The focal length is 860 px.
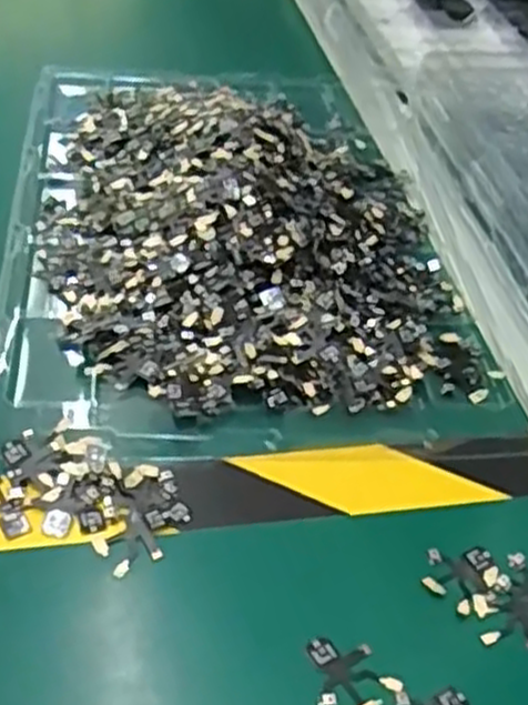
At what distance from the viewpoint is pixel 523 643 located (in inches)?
14.06

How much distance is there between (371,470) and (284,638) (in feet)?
0.331

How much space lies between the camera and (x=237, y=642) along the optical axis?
340 mm

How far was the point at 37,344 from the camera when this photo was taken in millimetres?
443

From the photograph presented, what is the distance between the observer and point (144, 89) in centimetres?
65.3

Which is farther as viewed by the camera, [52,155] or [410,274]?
[52,155]

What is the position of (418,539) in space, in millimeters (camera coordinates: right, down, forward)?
(69, 84, 388)

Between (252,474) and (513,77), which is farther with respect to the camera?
(513,77)

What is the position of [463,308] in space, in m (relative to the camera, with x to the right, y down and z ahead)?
(0.116, -0.026, 0.515)

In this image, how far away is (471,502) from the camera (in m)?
0.409

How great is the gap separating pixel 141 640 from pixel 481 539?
0.522ft

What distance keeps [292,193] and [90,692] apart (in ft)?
1.047

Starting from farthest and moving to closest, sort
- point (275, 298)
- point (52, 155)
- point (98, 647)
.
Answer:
1. point (52, 155)
2. point (275, 298)
3. point (98, 647)

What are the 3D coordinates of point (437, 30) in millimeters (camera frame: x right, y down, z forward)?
(149, -277, 768)

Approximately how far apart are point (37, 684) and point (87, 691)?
19 millimetres

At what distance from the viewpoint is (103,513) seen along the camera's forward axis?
377 mm

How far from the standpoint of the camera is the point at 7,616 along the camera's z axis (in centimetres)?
33.6

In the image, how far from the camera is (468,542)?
0.390 meters

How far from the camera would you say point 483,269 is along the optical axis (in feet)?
1.740

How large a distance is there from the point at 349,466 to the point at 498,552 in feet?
0.250

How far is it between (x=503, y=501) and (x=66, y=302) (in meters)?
0.249

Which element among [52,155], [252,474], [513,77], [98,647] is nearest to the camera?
[98,647]
